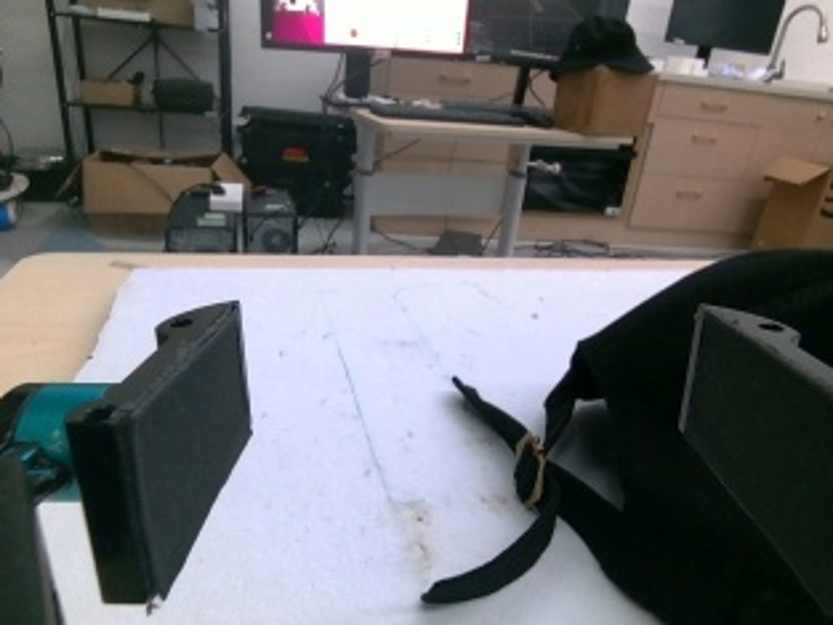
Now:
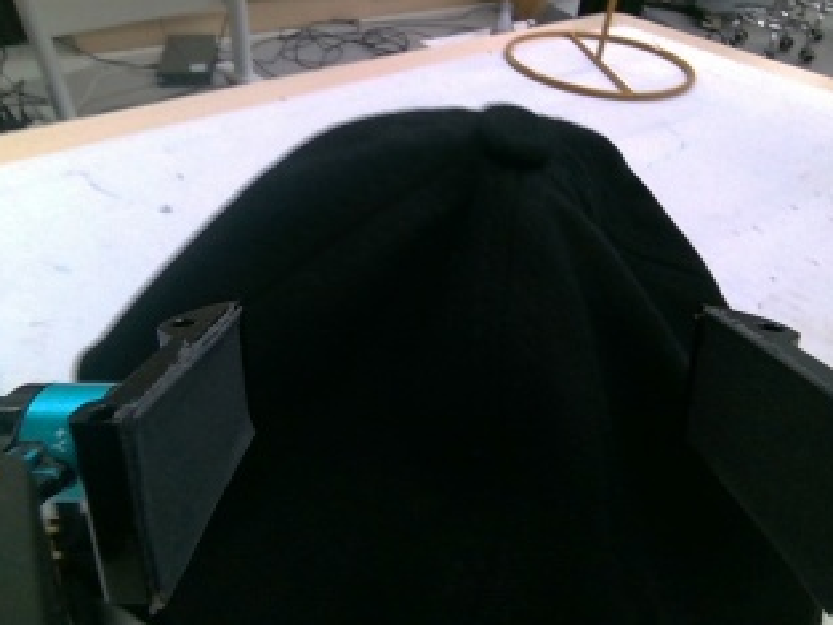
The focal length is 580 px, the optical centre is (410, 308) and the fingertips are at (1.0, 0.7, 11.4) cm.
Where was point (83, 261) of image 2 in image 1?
[485, 331]
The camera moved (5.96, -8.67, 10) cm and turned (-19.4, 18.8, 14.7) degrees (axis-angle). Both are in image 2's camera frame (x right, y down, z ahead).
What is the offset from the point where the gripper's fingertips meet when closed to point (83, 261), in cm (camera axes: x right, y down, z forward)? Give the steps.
Same point in image 1: (485, 331)
Lens distortion: small
Without the rotation = (485, 331) rotated by (19.4, -18.8, -14.7) degrees = (269, 133)
Shift in x = 269 − 83 = 186 px
Pixels from centre = 269 − 410 = -141 px
Depth = (focal length × move right − pixels from centre × move ahead) / shift = (580 × 5.96 − (-141) × 10) / 186 = (3456.8 − (-1410)) / 186 = 4866.8 / 186 = 26.2 cm
Right of the camera = (x − centre x) × depth / focal length = (83 − 410) × 26.2 / 580 = -14.8 cm
Down from the camera = (y − centre y) × depth / focal length = (261 − 308) × 26.2 / 580 = -2.1 cm
From the fingertips = (right, down, depth) − fingertips = (-14.8, -2.1, 26.2) − (1.0, 0.7, 11.4) = (-15.8, -2.8, 14.8) cm
If I closed now, would that point be between the fingertips? no
